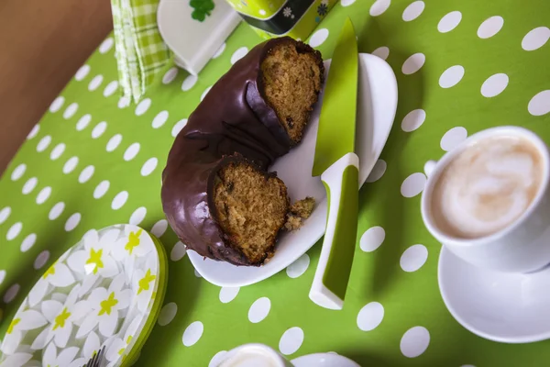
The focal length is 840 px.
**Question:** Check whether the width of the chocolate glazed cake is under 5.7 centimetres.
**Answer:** No.

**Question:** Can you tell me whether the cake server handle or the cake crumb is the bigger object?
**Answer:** The cake server handle.

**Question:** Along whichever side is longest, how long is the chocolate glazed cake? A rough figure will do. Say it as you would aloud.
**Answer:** Twenty-three centimetres.

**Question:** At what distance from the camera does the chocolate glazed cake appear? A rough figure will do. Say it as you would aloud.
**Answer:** Eighty-two centimetres.

